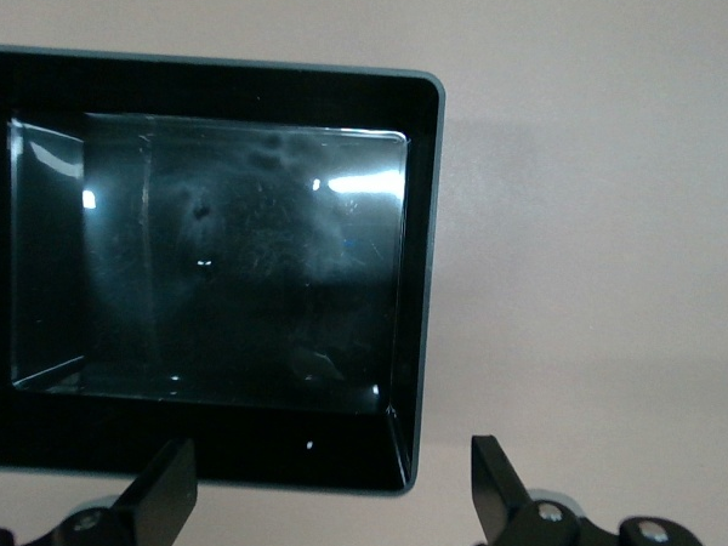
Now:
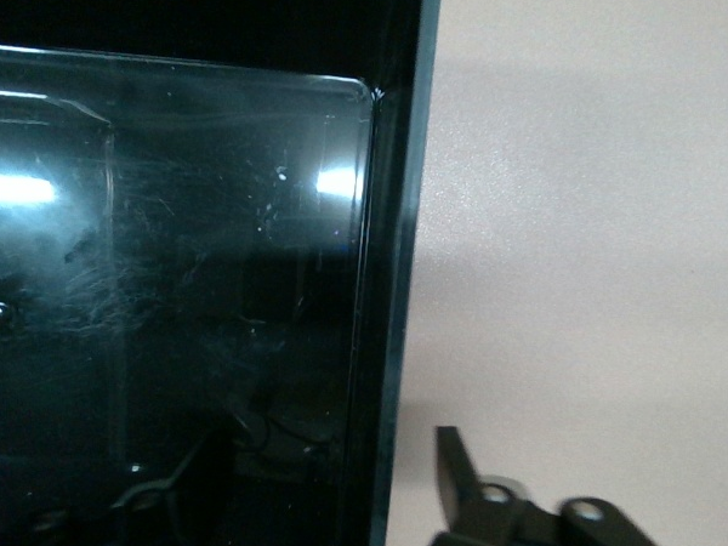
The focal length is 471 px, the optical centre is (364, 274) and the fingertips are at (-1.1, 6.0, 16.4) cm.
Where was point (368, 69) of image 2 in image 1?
[408, 128]
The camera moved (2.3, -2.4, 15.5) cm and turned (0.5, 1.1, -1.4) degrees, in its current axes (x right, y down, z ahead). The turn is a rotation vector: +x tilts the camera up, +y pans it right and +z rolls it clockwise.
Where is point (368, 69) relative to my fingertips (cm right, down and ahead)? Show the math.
In image 1: (408, 128)
Lens distortion: small
With the camera's turn undone = (408, 128) rotated by (-0.5, -1.1, 1.4) degrees = (402, 134)
Parallax in y = 134 − 69 = 65 px
Pixels from centre = 134 − 274 = -140 px
Depth = (focal length × move down − pixels from centre × move ahead) ÷ parallax = (471 × (-2.4) − (-140) × 15.5) ÷ 65 = (-1130.4 − (-2170)) ÷ 65 = 1039.6 ÷ 65 = 16.0 cm
Right of the camera = (x − centre x) × depth ÷ focal length = (368 − 364) × 16.0 ÷ 471 = 0.1 cm
Down from the camera = (y − centre y) × depth ÷ focal length = (69 − 274) × 16.0 ÷ 471 = -7.0 cm
Offset = (right, down, depth) − fingertips = (0.1, -7.0, 16.0) − (-1.1, 6.0, 16.4) = (1.2, -13.0, -0.4) cm
Between the fingers? no
